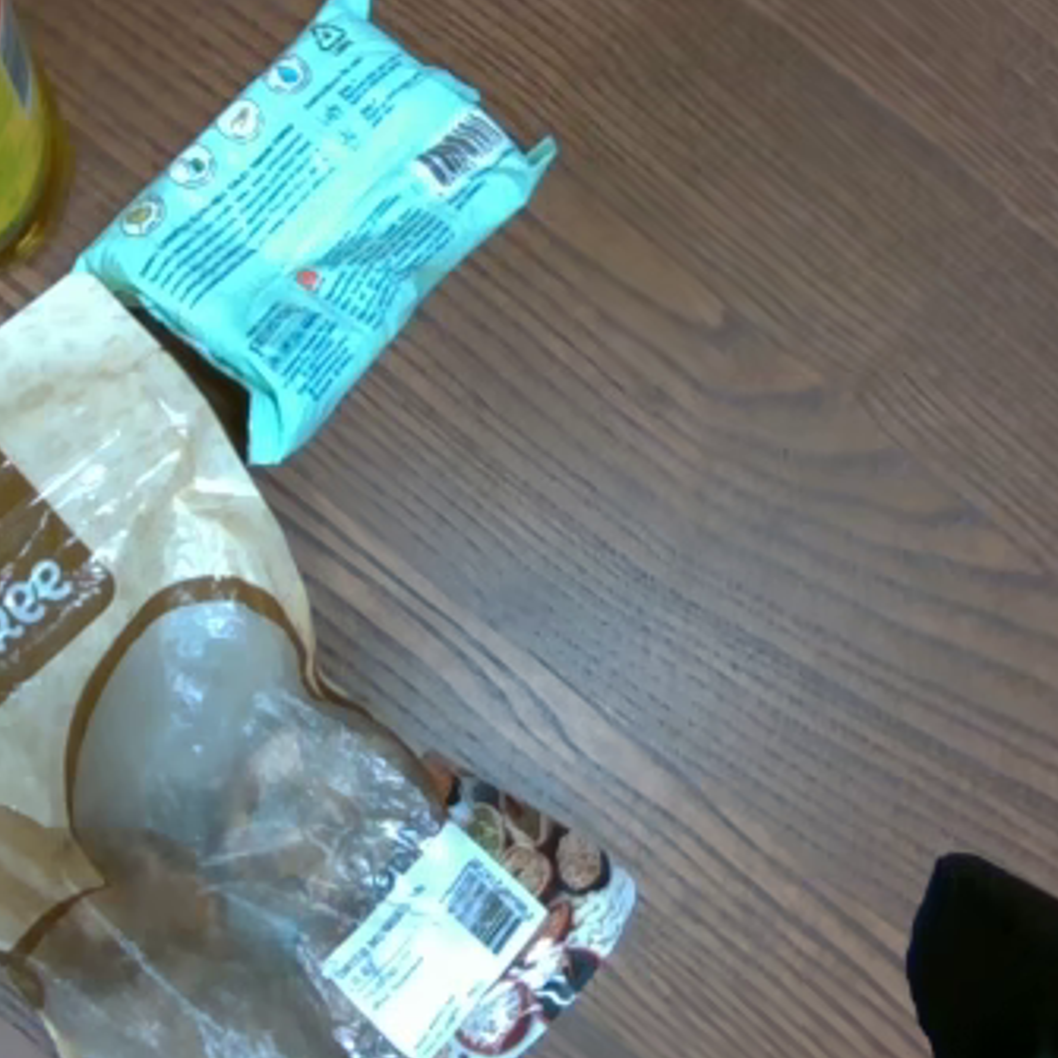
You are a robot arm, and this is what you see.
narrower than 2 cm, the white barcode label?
no

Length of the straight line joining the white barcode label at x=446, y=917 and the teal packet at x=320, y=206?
around 18.7 cm

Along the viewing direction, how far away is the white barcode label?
around 25.4 cm

